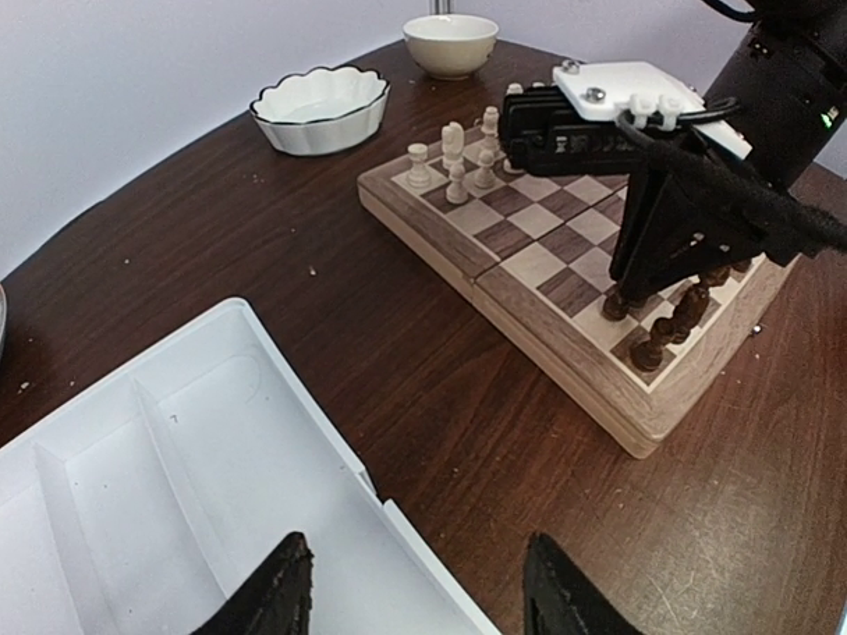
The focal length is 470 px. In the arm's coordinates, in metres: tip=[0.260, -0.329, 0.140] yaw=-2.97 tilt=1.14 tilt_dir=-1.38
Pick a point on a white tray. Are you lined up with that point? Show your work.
White tray: at (120, 520)
Spot straight below the gripper: (430, 608)
Error right in the picture ≈ -0.173 m
Error up in the picture ≈ 0.030 m
Picture right, in the arm's axes = (cos(yaw), sin(yaw)) = (cos(-2.97), sin(-2.97)) = (-0.985, -0.171)
Picture up, in the arm's axes = (-sin(yaw), cos(yaw)) = (0.171, -0.985)
Move = error right × picture right + error up × picture up = -0.173 × (-0.985, -0.171) + 0.030 × (0.171, -0.985) = (0.176, 0.000) m
Goal = tip + move = (0.260, -0.329) + (0.176, 0.000) = (0.436, -0.329) m
Length of the move = √(0.176² + 0.000²) = 0.176 m
Lined up (within 0.02 m)? 0.176 ≥ 0.02, so no
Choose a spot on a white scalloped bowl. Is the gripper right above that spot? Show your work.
White scalloped bowl: at (297, 127)
Spot straight below the gripper: (430, 608)
Error right in the picture ≈ -0.112 m
Error up in the picture ≈ 0.359 m
Picture right, in the arm's axes = (cos(yaw), sin(yaw)) = (cos(-2.97), sin(-2.97)) = (-0.985, -0.171)
Picture up, in the arm's axes = (-sin(yaw), cos(yaw)) = (0.171, -0.985)
Move = error right × picture right + error up × picture up = -0.112 × (-0.985, -0.171) + 0.359 × (0.171, -0.985) = (0.172, -0.334) m
Goal = tip + move = (0.260, -0.329) + (0.172, -0.334) = (0.432, -0.663) m
Length of the move = √(0.172² + (-0.334)²) = 0.376 m
Lined up (within 0.02 m)? 0.376 ≥ 0.02, so no
